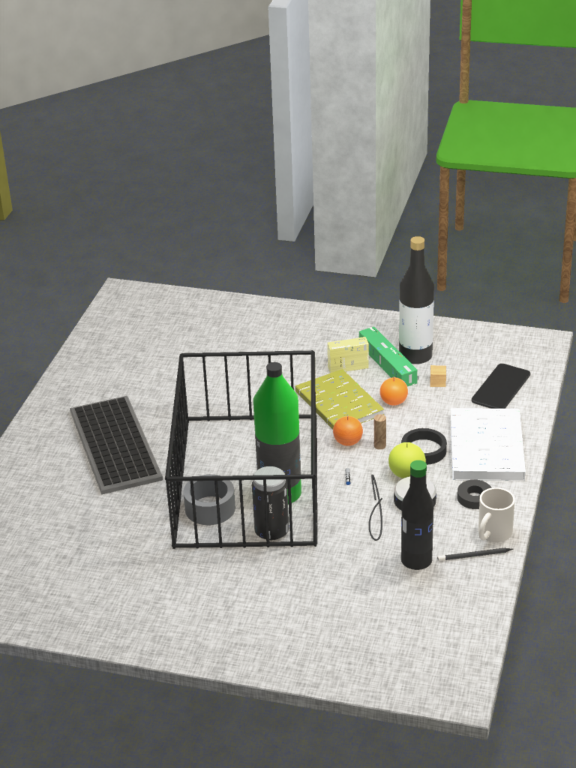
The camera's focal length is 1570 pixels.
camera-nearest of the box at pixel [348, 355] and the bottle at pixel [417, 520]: bottle
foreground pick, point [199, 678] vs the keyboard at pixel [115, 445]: point [199, 678]
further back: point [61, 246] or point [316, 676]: point [61, 246]
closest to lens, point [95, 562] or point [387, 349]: point [95, 562]
